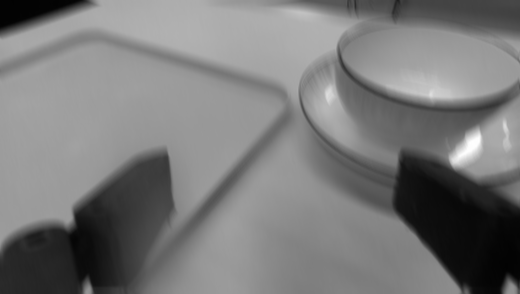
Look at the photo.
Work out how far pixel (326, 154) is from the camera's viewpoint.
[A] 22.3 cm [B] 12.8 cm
[A]
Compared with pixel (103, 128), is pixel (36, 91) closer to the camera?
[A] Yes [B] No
[B]
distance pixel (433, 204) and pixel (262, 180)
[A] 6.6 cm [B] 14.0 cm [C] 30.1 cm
[B]
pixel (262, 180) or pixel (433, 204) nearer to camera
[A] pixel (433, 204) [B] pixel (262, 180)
[A]
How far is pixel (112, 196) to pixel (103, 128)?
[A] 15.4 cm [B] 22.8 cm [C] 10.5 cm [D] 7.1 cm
[B]
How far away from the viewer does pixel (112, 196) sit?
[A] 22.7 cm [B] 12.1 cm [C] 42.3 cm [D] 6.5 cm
[D]
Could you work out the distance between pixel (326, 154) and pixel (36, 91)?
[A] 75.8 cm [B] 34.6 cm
[B]
